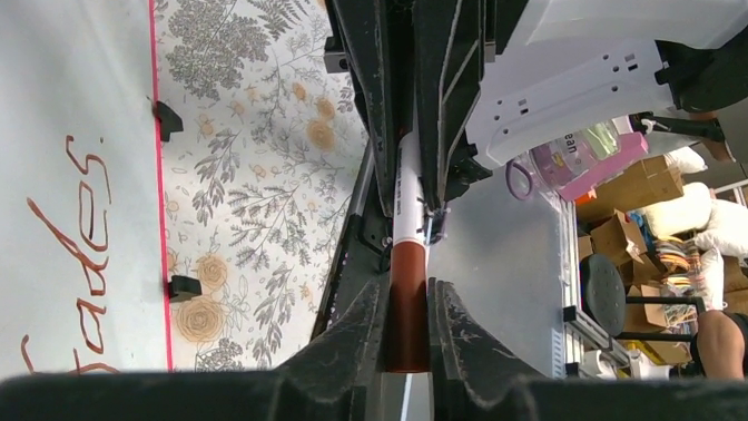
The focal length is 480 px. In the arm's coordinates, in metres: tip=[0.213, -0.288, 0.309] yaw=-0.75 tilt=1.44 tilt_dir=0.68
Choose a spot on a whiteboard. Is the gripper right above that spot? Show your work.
Whiteboard: at (56, 297)
Spot straight below the gripper: (101, 401)
Offset right in the picture: about -0.064 m
Offset up in the picture: about 0.026 m
Picture right, in the arm's axes = (cos(yaw), sin(yaw)) = (cos(-0.75), sin(-0.75)) = (0.732, -0.682)
Picture up, in the arm's axes = (-sin(yaw), cos(yaw)) = (0.682, 0.732)
Move = offset right * picture right + offset up * picture up = -0.064 * (0.732, -0.682) + 0.026 * (0.682, 0.732) = (-0.029, 0.063) m
New position = tip + move = (0.213, -0.288) + (-0.029, 0.063) = (0.184, -0.225) m
Length of the move = sqrt((-0.029)^2 + 0.063^2) = 0.069 m
Lined up (within 0.02 m)? 0.069 >= 0.02, so no
